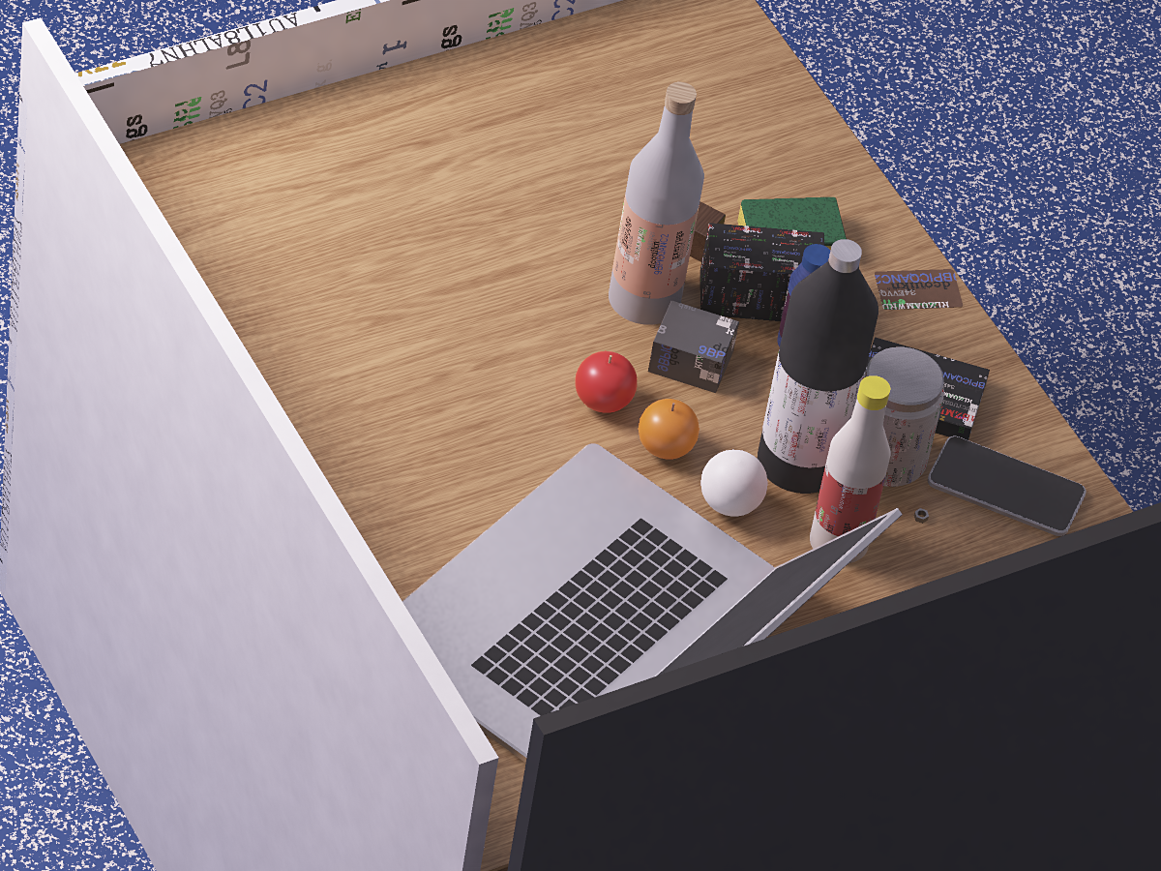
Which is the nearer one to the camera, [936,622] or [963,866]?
[936,622]

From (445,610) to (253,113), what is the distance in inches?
27.79

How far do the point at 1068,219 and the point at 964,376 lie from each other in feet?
4.065

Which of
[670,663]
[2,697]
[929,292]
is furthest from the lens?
[2,697]

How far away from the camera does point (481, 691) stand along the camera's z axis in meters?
4.919

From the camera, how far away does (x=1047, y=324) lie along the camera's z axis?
20.749 ft

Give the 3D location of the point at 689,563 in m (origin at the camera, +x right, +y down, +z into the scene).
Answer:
(0.108, 0.127, 5.054)

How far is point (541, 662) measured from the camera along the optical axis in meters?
4.950

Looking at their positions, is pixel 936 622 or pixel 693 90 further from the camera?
pixel 693 90

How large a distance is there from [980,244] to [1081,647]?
5.430 feet

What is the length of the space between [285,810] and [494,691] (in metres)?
0.347

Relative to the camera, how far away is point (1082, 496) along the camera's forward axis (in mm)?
5178

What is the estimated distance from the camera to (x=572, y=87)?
549.7cm

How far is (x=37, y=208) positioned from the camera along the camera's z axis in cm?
532.1

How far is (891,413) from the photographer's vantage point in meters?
5.084

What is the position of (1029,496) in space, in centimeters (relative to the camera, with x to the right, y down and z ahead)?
(45.5, 6.2, 517.0)

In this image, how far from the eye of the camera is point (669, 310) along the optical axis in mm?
5230

